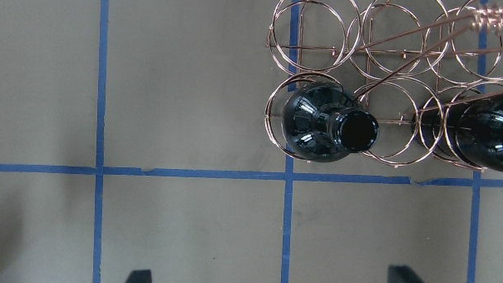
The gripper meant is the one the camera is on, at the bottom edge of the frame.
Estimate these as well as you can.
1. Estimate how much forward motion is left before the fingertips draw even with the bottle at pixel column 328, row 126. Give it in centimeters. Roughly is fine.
Roughly 10 cm
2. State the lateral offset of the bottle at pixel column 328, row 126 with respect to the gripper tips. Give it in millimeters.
Right by 48 mm
